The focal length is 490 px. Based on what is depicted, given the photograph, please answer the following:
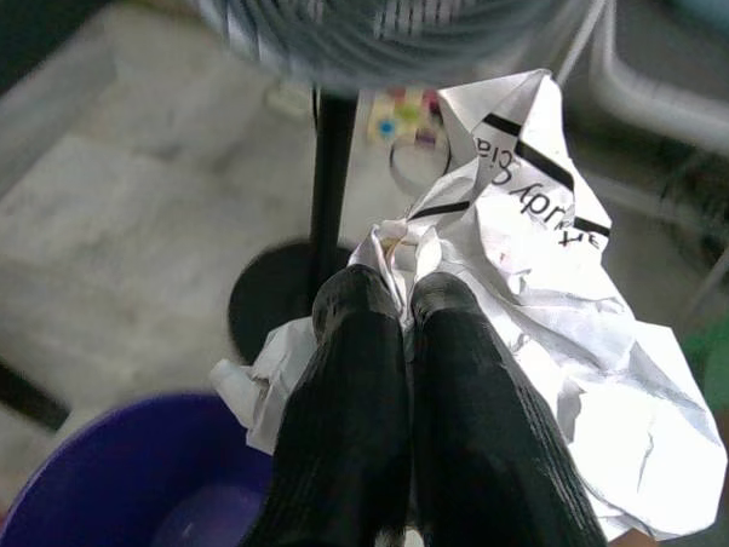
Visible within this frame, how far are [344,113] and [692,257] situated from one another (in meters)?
0.827

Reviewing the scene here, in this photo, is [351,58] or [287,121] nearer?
[351,58]

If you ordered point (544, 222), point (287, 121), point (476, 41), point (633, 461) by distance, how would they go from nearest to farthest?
point (633, 461), point (544, 222), point (476, 41), point (287, 121)

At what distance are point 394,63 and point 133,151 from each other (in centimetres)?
79.1

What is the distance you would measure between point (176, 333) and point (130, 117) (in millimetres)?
466

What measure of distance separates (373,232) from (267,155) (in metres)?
0.894

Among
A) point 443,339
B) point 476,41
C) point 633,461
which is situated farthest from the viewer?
point 476,41

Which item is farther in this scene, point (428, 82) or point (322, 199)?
point (322, 199)

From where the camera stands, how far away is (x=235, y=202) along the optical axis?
900 millimetres

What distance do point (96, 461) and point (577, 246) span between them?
0.462 meters

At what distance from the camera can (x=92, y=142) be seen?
91.8 cm

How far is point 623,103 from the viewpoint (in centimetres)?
63.3

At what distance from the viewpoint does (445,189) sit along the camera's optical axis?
12.8 cm

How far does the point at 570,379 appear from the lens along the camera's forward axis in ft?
0.351

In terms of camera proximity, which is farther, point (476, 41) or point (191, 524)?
point (191, 524)

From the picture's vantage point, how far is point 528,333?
4.47 inches

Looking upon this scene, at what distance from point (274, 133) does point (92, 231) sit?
0.385m

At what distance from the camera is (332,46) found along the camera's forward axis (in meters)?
0.285

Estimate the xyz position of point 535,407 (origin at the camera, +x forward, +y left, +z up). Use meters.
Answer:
(0.061, -0.021, -0.017)

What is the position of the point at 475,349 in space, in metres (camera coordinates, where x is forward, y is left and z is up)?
(0.067, -0.015, -0.010)

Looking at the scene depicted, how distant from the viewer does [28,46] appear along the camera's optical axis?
37.15 inches

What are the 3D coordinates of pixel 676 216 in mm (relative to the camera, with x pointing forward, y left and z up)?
(1008, -631, 116)

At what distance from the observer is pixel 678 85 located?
61.8 cm
